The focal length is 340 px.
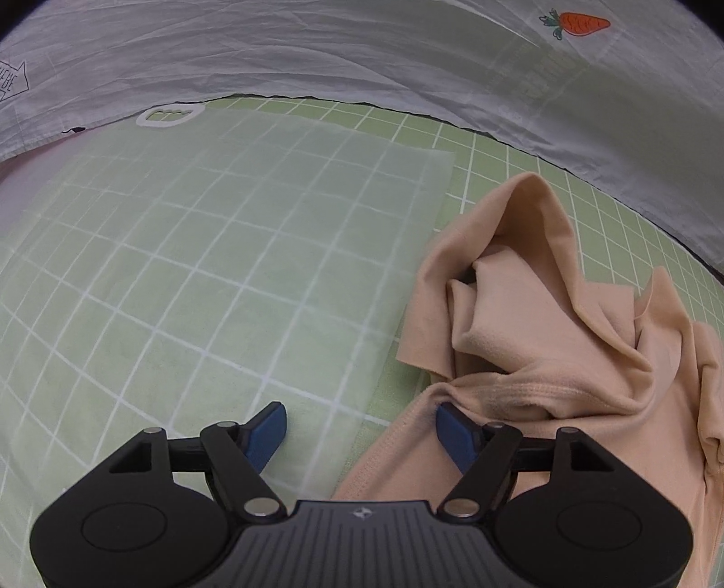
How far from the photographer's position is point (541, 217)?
6.34 inches

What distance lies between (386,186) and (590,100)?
261 millimetres

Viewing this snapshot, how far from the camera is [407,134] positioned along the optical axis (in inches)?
11.39

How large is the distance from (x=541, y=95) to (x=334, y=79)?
0.758 feet

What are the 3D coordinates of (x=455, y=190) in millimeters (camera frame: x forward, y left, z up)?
(255, -77, 115)

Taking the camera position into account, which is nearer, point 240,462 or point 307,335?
point 240,462

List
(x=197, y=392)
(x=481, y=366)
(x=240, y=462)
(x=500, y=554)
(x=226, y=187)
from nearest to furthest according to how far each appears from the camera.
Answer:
1. (x=500, y=554)
2. (x=240, y=462)
3. (x=481, y=366)
4. (x=197, y=392)
5. (x=226, y=187)

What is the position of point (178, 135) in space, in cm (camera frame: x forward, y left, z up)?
(26.7, 18.7, 19.9)

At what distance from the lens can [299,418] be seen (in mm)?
165

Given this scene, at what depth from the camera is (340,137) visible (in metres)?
0.274

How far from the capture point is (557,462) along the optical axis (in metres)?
0.071

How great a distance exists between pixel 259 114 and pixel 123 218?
17.3 cm

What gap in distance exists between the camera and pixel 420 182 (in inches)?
9.96

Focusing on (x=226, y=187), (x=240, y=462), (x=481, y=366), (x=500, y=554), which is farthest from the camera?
(x=226, y=187)

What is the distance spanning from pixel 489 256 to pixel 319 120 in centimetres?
23.3

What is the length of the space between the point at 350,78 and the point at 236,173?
0.621 ft

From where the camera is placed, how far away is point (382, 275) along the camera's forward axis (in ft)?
0.683

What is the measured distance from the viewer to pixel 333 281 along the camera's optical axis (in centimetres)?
20.3

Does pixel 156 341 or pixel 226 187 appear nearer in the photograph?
pixel 156 341

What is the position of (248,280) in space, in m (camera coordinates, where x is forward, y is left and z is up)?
(0.198, 0.069, 0.030)

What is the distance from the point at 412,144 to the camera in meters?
0.282

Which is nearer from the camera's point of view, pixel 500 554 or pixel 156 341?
pixel 500 554

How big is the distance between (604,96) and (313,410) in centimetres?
40.3
